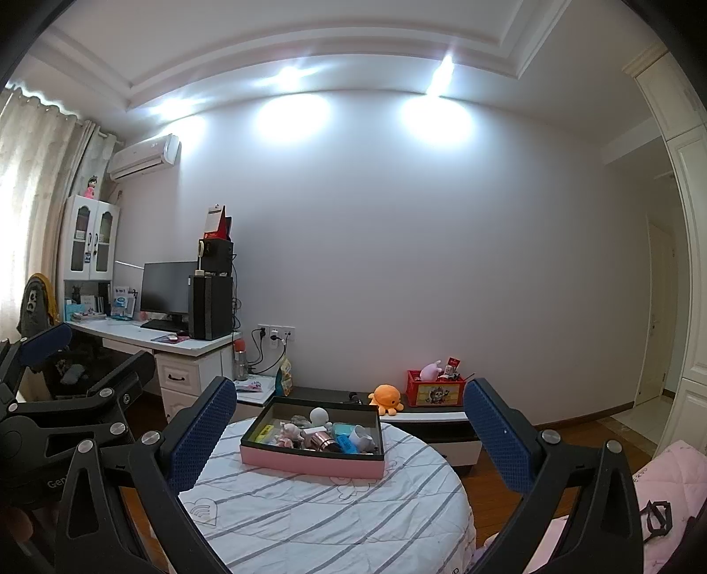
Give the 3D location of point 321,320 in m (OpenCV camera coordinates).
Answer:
(-0.168, 0.109, 1.689)

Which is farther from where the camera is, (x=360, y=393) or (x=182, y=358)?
(x=360, y=393)

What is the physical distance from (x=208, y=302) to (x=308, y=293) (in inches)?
24.12

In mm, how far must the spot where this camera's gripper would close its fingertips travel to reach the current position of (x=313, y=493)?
393

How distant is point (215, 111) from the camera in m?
1.691

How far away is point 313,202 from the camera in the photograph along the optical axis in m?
1.670

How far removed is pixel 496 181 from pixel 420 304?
3.520ft

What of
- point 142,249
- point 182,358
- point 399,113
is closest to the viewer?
point 182,358

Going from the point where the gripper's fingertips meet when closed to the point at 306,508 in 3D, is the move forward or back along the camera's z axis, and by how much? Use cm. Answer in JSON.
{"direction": "forward", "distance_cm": 21.5}

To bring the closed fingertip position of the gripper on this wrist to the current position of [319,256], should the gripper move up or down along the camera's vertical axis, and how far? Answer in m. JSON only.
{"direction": "up", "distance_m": 0.329}

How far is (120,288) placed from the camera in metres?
1.778

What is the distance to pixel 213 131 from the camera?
1696 mm

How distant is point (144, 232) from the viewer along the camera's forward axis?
1761 millimetres

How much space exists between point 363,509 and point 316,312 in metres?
1.386

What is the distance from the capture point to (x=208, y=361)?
129.4 centimetres

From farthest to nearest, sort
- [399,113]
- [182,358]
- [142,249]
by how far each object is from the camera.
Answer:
[142,249], [399,113], [182,358]

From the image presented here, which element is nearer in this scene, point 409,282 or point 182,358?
point 182,358

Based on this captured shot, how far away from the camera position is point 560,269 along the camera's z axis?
159.1 cm

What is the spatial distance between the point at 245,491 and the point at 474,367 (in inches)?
64.80

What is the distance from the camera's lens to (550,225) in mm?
1583

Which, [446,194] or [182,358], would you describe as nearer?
[182,358]

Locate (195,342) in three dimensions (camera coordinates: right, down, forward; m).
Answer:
(-0.826, 0.213, 1.309)

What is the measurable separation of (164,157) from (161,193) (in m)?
0.312

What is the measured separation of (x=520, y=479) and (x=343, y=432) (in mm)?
543

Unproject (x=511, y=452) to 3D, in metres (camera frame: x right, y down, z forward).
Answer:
(0.060, 0.054, 0.075)

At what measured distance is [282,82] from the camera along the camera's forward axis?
4.889 feet

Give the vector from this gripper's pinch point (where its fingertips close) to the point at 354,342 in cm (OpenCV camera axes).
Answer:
(3.7, 20.6, 155.3)
